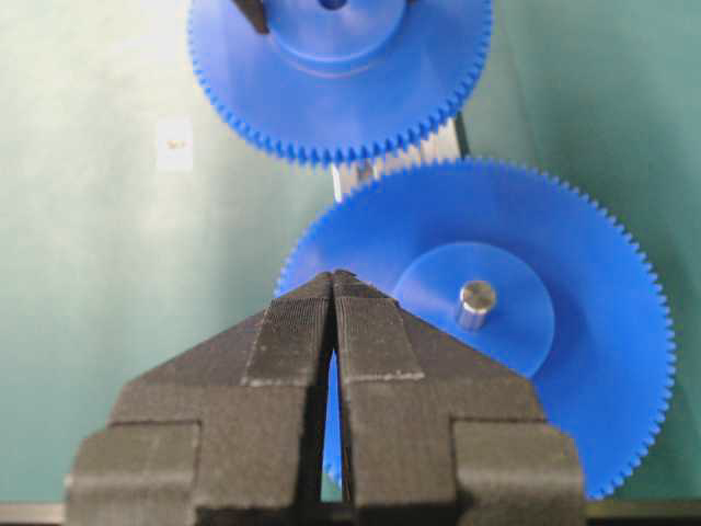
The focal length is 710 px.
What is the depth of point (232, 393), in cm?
8.6
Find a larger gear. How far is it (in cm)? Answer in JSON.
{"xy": [592, 363], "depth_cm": 26.4}
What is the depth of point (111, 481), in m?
0.074
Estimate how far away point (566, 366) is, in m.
0.264
